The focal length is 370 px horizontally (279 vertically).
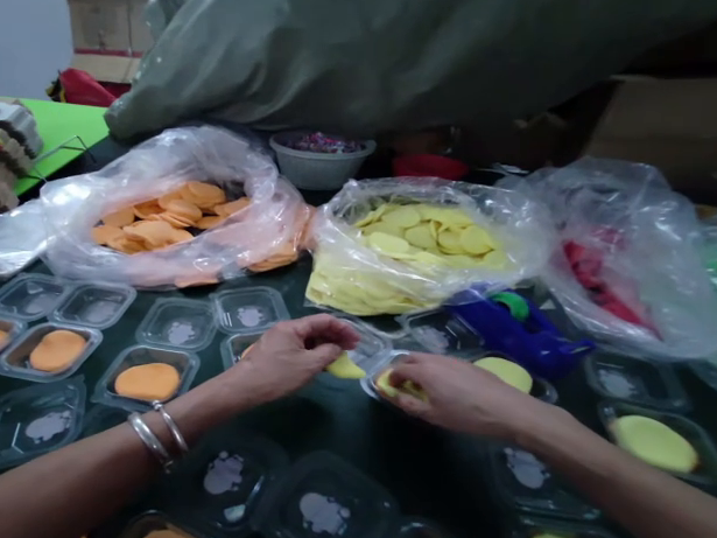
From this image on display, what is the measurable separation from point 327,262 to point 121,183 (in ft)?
1.11

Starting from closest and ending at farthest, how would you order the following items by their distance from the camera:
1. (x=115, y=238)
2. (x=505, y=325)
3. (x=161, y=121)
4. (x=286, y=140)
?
(x=505, y=325)
(x=115, y=238)
(x=161, y=121)
(x=286, y=140)

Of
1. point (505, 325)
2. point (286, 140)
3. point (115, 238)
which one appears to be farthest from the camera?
point (286, 140)

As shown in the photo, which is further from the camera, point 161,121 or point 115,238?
point 161,121

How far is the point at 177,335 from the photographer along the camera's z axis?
1.356 ft

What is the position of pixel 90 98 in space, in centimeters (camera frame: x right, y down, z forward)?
(-132.4, -114.2, 164.3)

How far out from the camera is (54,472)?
6.82 inches

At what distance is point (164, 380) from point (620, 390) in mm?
500

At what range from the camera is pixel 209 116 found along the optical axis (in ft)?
2.56

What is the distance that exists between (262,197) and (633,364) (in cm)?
55.2

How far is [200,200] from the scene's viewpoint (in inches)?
26.56

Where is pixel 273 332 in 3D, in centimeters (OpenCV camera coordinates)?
(-7.0, 7.0, 29.8)

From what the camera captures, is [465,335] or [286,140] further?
[286,140]

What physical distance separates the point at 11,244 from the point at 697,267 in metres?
0.88

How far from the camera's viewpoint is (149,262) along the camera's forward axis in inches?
18.25

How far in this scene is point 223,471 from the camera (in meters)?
0.29

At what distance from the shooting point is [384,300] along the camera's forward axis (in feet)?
1.66

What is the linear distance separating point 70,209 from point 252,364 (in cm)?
40.6

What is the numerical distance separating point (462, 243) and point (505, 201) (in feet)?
0.35

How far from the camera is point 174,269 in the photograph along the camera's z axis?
0.47m

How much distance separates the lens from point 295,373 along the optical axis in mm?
276

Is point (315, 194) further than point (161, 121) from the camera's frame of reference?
Yes

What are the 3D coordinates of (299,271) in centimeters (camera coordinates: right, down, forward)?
(-9.7, 0.5, 60.4)
